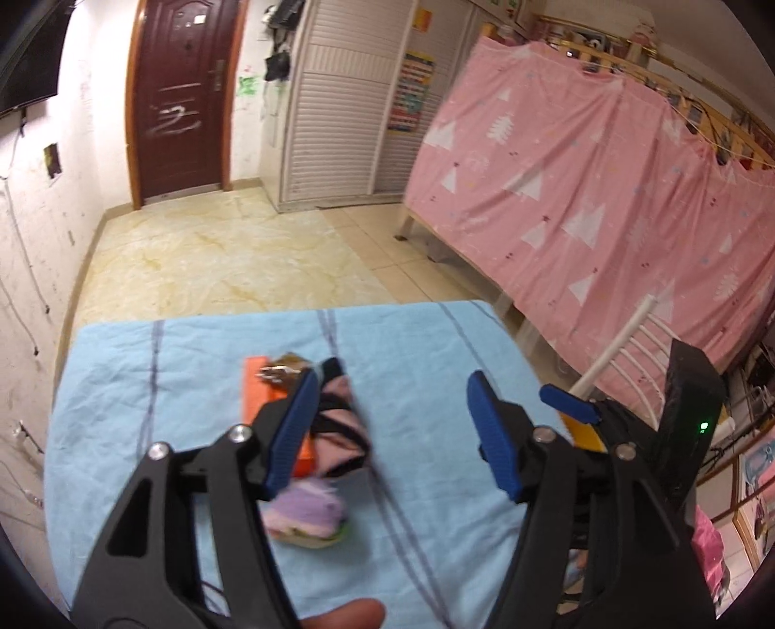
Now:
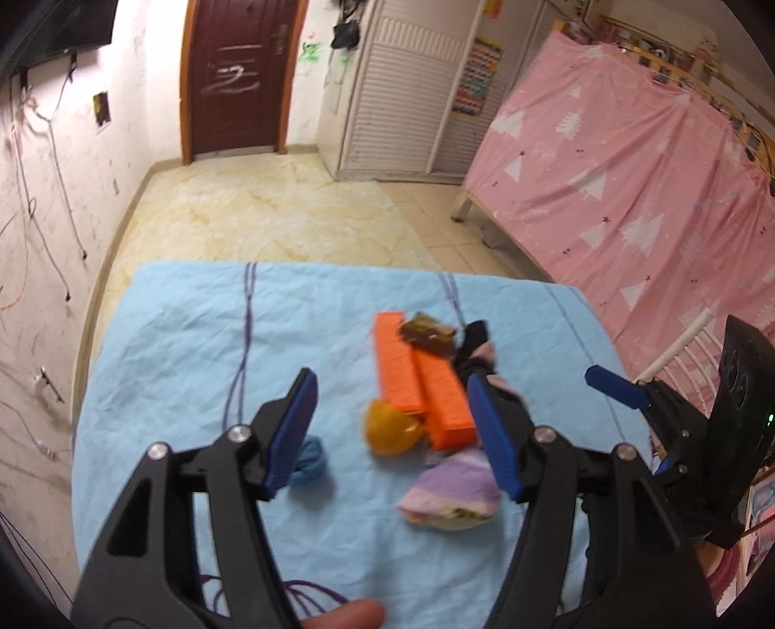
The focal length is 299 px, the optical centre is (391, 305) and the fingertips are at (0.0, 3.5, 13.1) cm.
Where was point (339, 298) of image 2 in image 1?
[224, 346]
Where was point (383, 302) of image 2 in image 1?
[260, 346]
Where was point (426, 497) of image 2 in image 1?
[275, 517]
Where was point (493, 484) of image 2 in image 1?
[323, 508]
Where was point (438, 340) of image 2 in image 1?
[291, 379]
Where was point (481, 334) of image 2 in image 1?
[336, 369]
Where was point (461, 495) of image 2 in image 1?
[295, 517]
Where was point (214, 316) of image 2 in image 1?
[129, 370]
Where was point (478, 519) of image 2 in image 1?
[317, 539]
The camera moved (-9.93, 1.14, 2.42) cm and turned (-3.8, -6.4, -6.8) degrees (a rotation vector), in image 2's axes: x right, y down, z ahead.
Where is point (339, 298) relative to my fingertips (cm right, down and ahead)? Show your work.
Same point in image 1: (224, 346)
Lens distortion: too large to triangulate
Estimated depth ~ 27.3 cm
Right of the camera ~ -4.9 cm
Down from the camera ~ -0.6 cm
Offset = (right, down, depth) - fingertips = (-4.9, -0.6, 27.3) - (0.0, 3.5, 13.1) = (-4.9, -4.1, 14.2) cm
Between the fingers? no
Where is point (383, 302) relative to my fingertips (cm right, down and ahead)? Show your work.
Same point in image 1: (260, 346)
Lens distortion: too large to triangulate
Estimated depth ~ 28.3 cm
Right of the camera = (x - centre x) * depth / focal length = (383 - 391) * 28.3 / 299 = -0.8 cm
Down from the camera = (y - centre y) * depth / focal length = (302 - 305) * 28.3 / 299 = -0.3 cm
Offset = (right, down, depth) - fingertips = (-0.8, -0.3, 28.3) - (0.0, 3.5, 13.1) = (-0.8, -3.8, 15.2) cm
Between the fingers? no
